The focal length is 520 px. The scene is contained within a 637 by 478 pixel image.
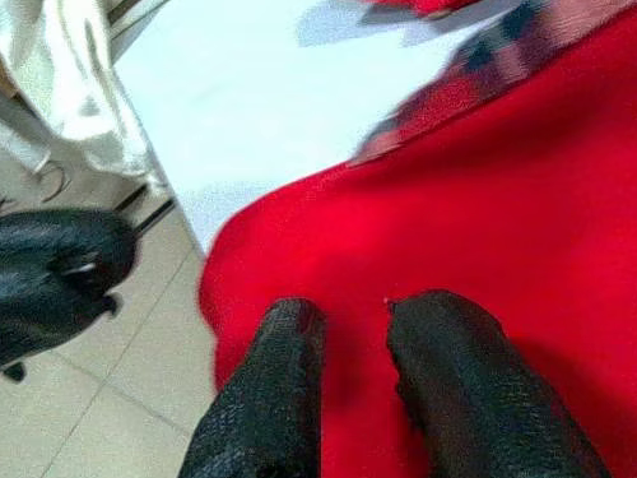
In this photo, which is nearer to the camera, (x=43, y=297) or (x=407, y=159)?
(x=43, y=297)

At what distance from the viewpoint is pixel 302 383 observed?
0.230ft

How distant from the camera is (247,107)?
0.279 m

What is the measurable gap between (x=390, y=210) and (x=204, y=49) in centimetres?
24.0

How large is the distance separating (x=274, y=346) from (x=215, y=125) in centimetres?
22.4

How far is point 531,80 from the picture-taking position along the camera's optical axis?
0.473ft

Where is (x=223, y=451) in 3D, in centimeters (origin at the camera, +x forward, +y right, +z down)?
(6.0, -1.1, 2.5)

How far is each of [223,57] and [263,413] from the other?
29.5 cm

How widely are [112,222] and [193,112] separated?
0.651 feet

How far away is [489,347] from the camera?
71 mm

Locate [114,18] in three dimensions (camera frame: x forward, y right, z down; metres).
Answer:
(0.391, -0.154, -0.166)

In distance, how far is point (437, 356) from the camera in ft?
0.245

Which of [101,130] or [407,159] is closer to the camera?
[407,159]

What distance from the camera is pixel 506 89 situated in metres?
0.146

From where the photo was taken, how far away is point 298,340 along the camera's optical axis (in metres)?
0.080

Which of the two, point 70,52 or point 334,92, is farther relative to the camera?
point 70,52

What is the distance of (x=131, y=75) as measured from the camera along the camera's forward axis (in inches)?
14.13

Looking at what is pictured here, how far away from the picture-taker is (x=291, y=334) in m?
0.081

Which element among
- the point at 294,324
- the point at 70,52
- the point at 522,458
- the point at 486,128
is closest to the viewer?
the point at 522,458

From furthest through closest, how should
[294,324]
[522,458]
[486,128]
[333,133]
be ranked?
[333,133] → [486,128] → [294,324] → [522,458]

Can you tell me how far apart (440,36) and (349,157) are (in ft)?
0.266

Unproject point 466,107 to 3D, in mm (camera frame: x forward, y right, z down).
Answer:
(150, 44, -38)

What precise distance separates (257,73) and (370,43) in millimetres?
67
